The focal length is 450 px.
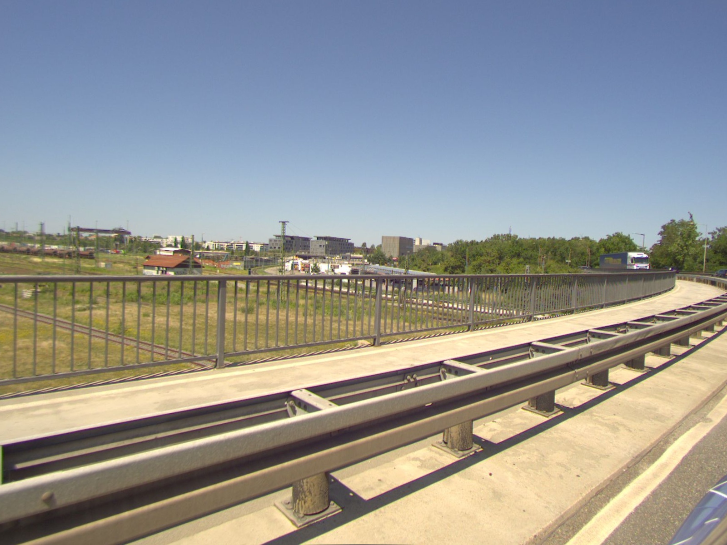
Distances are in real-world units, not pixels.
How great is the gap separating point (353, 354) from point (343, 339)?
7164mm

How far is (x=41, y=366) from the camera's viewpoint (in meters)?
34.1

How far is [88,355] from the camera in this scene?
37.6m

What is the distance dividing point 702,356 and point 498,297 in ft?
10.5

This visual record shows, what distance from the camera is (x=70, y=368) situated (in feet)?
110

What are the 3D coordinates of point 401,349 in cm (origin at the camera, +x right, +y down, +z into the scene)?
(390, 747, 4603)

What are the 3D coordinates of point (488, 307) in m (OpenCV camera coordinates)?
(2.32, 0.63, 8.41)

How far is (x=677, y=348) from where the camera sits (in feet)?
24.4

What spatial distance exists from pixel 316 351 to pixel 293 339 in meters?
6.46

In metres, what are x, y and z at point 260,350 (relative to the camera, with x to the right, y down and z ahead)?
(-9.60, 6.99, 42.14)

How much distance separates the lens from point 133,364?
35.5m

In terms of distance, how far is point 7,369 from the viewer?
107 ft

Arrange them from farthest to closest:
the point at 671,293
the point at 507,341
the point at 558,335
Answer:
the point at 671,293, the point at 558,335, the point at 507,341

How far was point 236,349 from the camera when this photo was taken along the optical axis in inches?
1665

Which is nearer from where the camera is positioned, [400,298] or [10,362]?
[400,298]

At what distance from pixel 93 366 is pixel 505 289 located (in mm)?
35319

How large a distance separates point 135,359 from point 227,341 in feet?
31.5

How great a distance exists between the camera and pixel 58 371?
3262 centimetres

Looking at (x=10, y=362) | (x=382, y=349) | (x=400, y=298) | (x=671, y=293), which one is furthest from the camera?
(x=382, y=349)

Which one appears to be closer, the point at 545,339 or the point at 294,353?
the point at 545,339

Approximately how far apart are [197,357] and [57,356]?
10.8m

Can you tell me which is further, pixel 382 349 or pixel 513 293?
pixel 382 349

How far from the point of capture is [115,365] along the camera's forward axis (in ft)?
115
